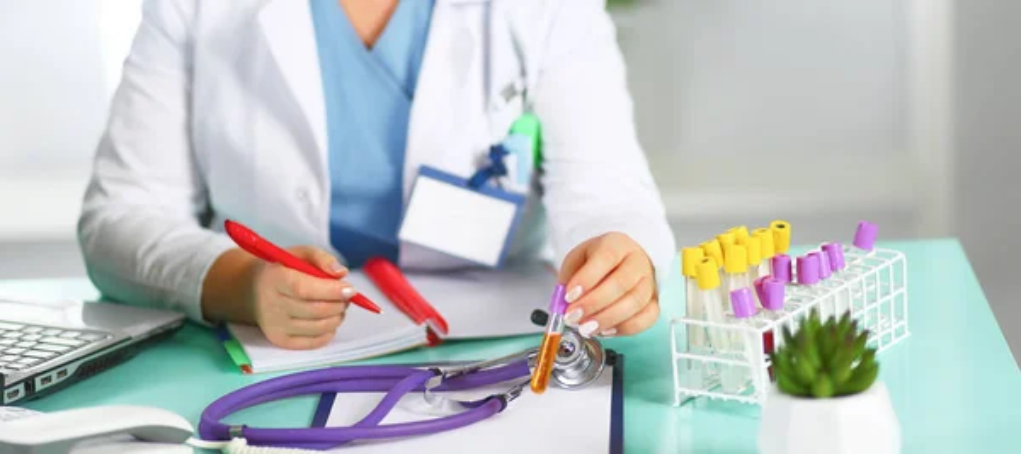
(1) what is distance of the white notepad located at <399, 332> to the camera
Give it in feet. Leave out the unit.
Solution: 5.2
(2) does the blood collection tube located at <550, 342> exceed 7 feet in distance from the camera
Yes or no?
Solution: No
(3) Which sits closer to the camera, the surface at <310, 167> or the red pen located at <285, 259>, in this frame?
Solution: red pen located at <285, 259>
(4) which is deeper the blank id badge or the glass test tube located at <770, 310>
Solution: blank id badge
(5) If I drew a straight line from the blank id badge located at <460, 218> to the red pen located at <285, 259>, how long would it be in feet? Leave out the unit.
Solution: 0.8
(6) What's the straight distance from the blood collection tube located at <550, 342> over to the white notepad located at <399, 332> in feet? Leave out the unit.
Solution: 0.7
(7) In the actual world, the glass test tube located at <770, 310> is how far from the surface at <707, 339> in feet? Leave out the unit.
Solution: 0.2
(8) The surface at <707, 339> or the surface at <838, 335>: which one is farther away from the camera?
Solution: surface at <707, 339>
